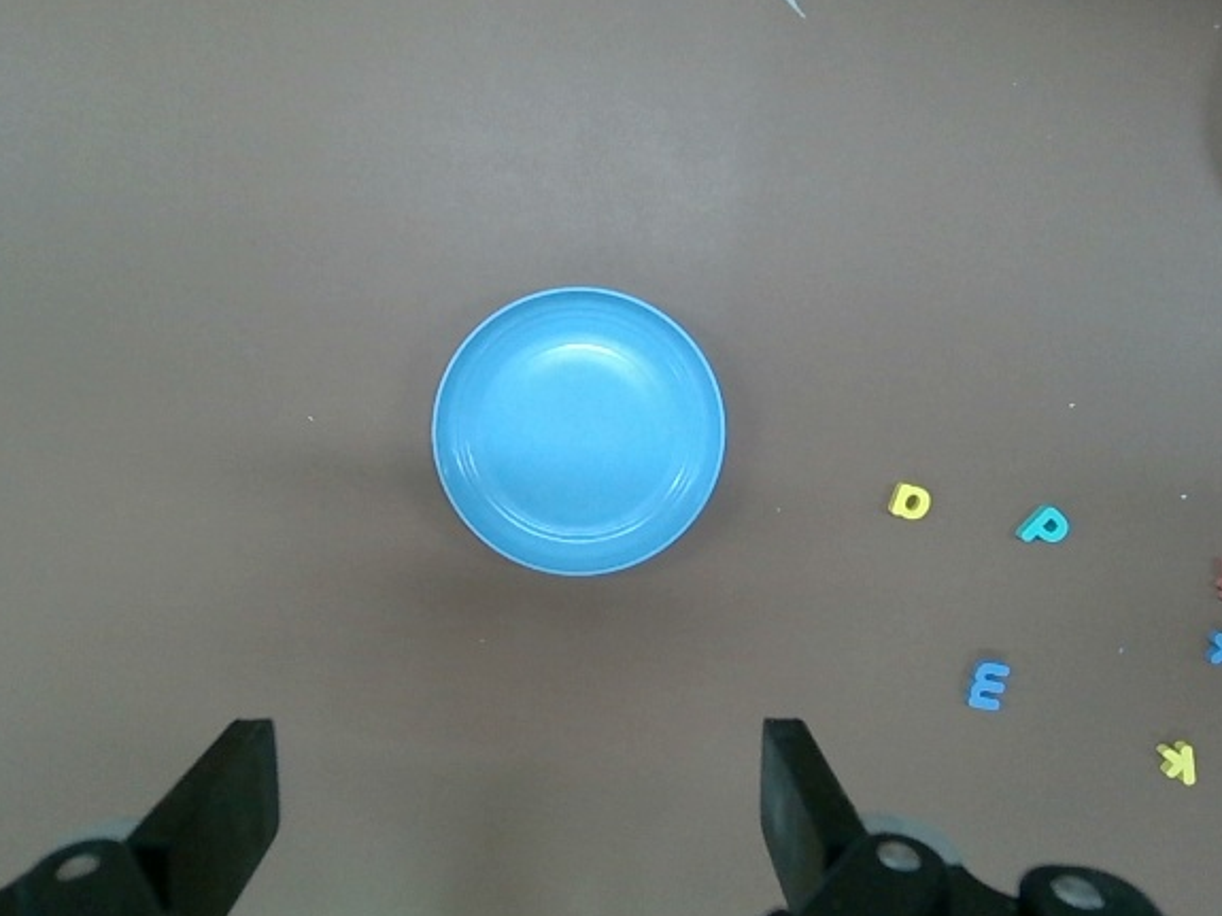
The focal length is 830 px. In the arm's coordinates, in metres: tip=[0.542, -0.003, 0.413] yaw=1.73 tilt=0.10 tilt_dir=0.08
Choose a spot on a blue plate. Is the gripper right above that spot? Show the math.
Blue plate: pixel (579, 404)
Going straight down, the gripper lands at: (563, 406)
Error right in the image ≈ 0.011 m
Error up in the image ≈ 0.001 m
Image right, in the arm's axes = (cos(yaw), sin(yaw)) = (cos(1.73), sin(1.73)) = (-0.159, 0.987)
Image up, in the arm's axes = (-sin(yaw), cos(yaw)) = (-0.987, -0.159)
Move = error right * image right + error up * image up = 0.011 * (-0.159, 0.987) + 0.001 * (-0.987, -0.159) = (-0.003, 0.011) m
Goal = tip + move = (0.542, -0.003) + (-0.003, 0.011) = (0.539, 0.008) m
Distance to move = sqrt((-0.003)^2 + 0.011^2) = 0.011 m
Lined up (within 0.02 m)? 0.011 < 0.02, so yes
